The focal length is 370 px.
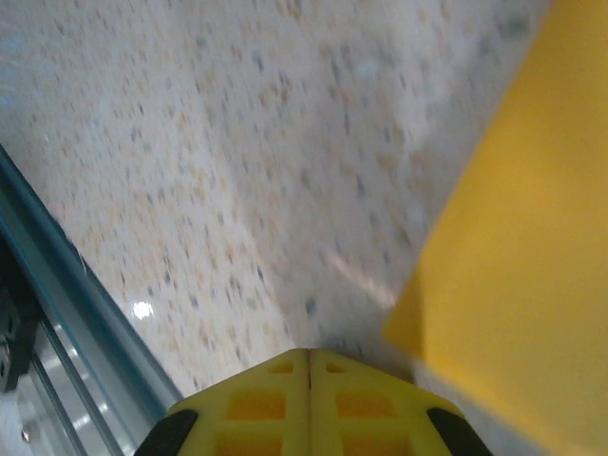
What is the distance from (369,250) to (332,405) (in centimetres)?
3.5

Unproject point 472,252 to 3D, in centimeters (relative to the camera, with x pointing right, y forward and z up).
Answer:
(3.3, 7.3, -0.4)

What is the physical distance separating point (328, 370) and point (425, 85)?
64 millimetres

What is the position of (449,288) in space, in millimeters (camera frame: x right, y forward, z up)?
(29, 75, -11)

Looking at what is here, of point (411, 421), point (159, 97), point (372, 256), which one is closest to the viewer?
point (411, 421)

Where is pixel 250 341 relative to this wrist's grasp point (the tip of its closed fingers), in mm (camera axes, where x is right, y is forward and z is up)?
(-18, 17, 2)

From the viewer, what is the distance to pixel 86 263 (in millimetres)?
176

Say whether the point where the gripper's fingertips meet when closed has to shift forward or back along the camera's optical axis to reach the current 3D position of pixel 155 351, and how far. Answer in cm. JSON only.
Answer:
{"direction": "forward", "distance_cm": 4.7}

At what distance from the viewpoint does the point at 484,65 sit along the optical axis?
0.230 ft

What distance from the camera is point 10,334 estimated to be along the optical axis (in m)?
0.215

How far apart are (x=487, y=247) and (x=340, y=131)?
4.2 cm

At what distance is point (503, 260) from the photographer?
6.9 cm

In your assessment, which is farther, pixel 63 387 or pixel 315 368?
pixel 63 387

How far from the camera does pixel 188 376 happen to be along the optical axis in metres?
0.129

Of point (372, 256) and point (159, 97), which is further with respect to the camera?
point (159, 97)

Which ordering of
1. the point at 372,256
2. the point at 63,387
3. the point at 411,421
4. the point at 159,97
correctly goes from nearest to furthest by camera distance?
the point at 411,421 < the point at 372,256 < the point at 159,97 < the point at 63,387

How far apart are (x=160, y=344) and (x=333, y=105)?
0.106 meters

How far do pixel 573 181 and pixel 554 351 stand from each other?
3.0 cm

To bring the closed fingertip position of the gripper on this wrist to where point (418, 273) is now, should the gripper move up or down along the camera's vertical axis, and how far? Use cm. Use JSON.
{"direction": "up", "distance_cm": 2.6}

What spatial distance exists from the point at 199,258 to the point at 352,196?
0.060 meters

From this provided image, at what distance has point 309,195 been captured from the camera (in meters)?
0.095

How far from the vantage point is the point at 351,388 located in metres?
0.072

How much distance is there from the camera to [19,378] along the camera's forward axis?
230mm

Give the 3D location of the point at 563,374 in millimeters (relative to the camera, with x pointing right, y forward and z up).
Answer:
(45, 64, -25)

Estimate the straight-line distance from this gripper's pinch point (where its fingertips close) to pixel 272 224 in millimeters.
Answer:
39

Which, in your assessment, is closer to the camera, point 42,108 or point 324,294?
point 324,294

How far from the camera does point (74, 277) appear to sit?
0.190 metres
